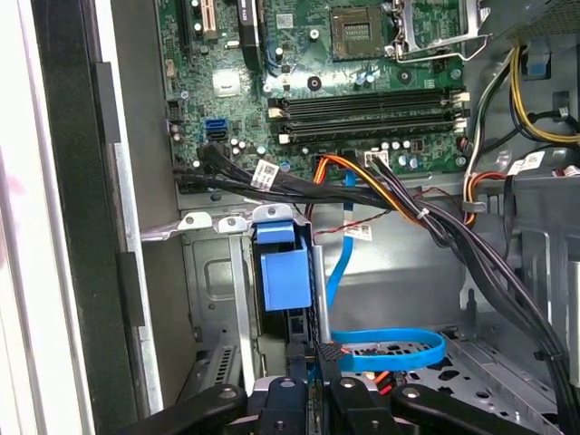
Find the depth of pixel (536, 252).
[1] 25.3 centimeters
[2] 15.8 centimeters

1

What distance separates pixel (574, 117) from the camera?
[1] 138.2 centimeters
[2] 290.1 centimeters
[3] 31.4 centimeters
[4] 65.8 centimeters

3

How much distance separates the camera from pixel (257, 169)?
[1] 22.6 centimeters
[2] 40.9 centimeters

1

What's the distance from my viewpoint to pixel (447, 202)?
[1] 9.6 centimeters
[2] 21.2 centimeters
[3] 31.4 centimeters
[4] 14.3 centimeters

3

Say which is more distant from the camera: pixel (326, 398) or pixel (294, 77).
[1] pixel (294, 77)
[2] pixel (326, 398)

1

In three-dimensional space, how far apart are pixel (447, 202) and pixel (574, 117)?
[1] 9.1 centimeters
[2] 13.6 centimeters
[3] 20.4 centimeters

2

how far away is pixel (523, 84) from the camera in this shot
[1] 65.0 centimeters
[2] 31.0 centimeters

2

